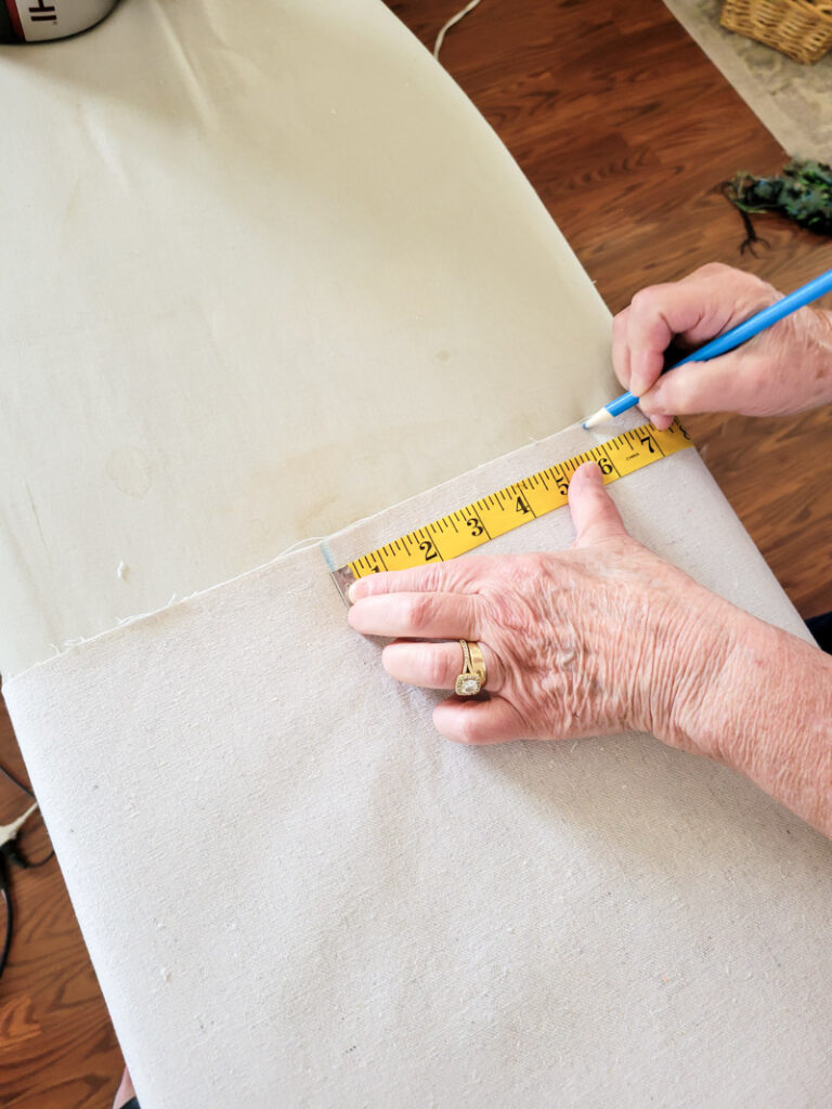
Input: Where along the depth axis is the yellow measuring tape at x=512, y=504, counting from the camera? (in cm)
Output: 54.4 centimeters
